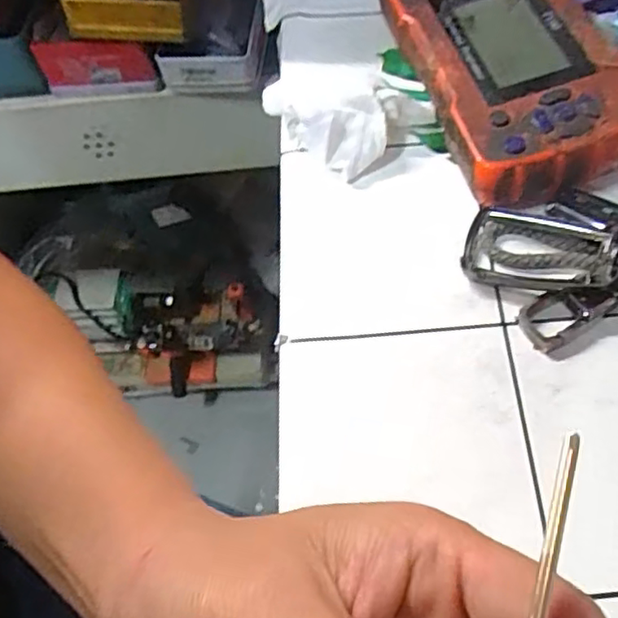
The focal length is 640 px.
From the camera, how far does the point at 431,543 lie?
0.412 feet

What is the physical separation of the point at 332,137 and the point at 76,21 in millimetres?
334

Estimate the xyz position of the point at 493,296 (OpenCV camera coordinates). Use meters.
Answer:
(0.088, -0.005, 0.294)

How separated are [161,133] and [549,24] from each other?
0.416m

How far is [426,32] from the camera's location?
35.3cm

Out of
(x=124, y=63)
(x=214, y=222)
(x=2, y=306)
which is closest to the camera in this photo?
(x=2, y=306)

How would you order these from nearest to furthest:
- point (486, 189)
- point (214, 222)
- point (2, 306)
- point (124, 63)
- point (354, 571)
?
point (354, 571) → point (2, 306) → point (486, 189) → point (124, 63) → point (214, 222)

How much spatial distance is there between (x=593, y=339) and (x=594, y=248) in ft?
0.146

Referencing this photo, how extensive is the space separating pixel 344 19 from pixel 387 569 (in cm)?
38.2

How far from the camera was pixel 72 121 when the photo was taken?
2.122 feet

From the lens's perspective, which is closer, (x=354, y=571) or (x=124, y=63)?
(x=354, y=571)

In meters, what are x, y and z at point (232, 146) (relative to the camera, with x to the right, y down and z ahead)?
(-0.070, -0.158, 0.660)

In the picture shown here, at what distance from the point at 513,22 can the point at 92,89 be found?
1.355 ft

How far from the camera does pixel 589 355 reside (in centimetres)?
27.2

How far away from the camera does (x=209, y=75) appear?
0.598m

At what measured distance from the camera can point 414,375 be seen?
0.284m

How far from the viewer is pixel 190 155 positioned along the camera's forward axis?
0.673 m

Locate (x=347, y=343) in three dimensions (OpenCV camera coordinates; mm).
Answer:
(19, 16, 293)

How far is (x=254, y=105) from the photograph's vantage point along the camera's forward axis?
61.7cm

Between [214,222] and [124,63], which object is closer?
[124,63]

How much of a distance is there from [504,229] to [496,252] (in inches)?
0.54

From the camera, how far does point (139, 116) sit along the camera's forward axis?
641 mm
